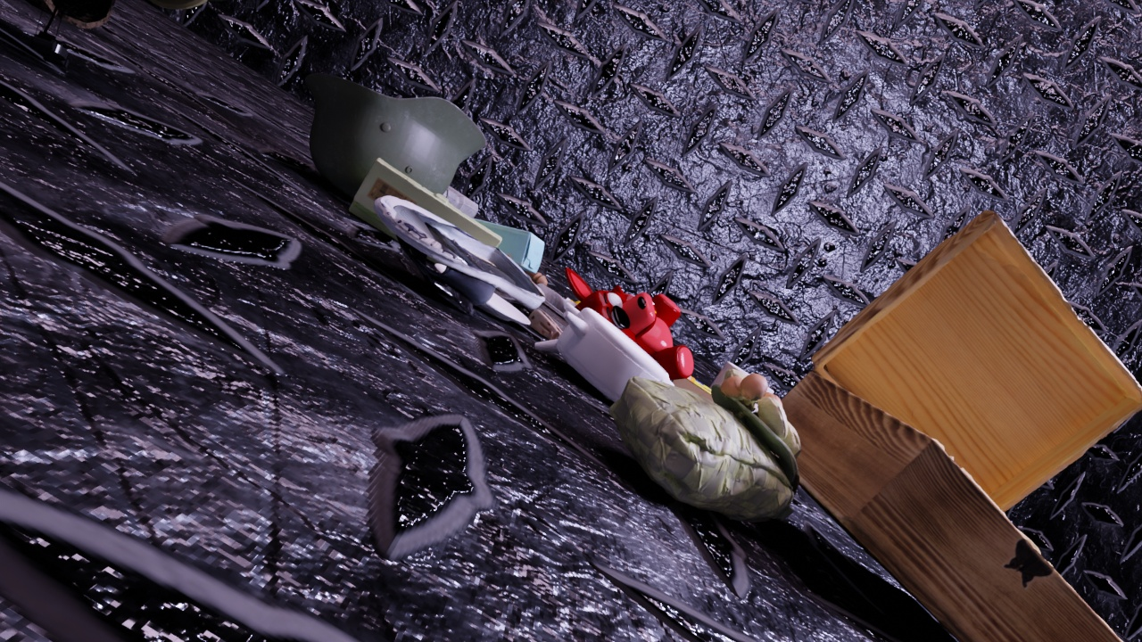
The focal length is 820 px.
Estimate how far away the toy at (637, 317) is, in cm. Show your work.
Edges: (565, 269), (693, 368)
Physical size ≈ 23.7 cm
Size in pixels = √((693 − 565)² + (368 − 269)²) = 162 px
Distance from the camera = focal length × physical size / size in pixels = 820 × 23.7 / 162 = 120.0 cm
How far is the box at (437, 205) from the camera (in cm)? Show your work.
Edges: (370, 168), (498, 246)
Physical size ≈ 19.6 cm
Size in pixels = √((498 − 370)² + (246 − 168)²) = 150 px
Distance from the camera = focal length × physical size / size in pixels = 820 × 19.6 / 150 = 107.1 cm
